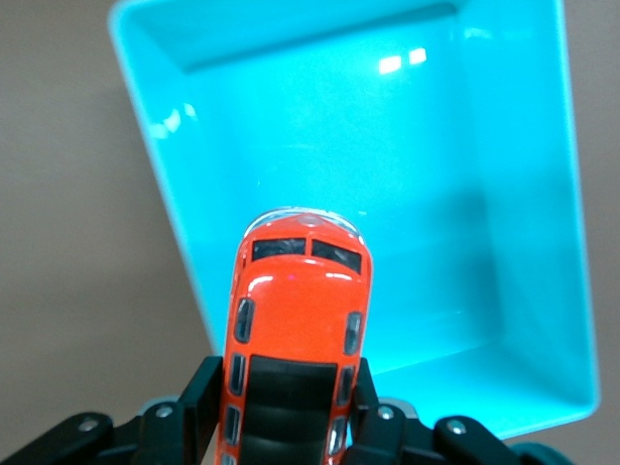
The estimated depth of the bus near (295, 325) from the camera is 5 inches.
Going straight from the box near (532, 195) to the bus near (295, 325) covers 9 inches.
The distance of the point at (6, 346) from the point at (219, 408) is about 12 inches.
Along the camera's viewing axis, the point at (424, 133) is 13 inches out.
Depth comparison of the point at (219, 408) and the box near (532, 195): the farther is the box near (532, 195).
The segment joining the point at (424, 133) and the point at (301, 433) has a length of 10 inches.
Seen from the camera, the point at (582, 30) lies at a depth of 12 inches.
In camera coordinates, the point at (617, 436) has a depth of 16 inches.
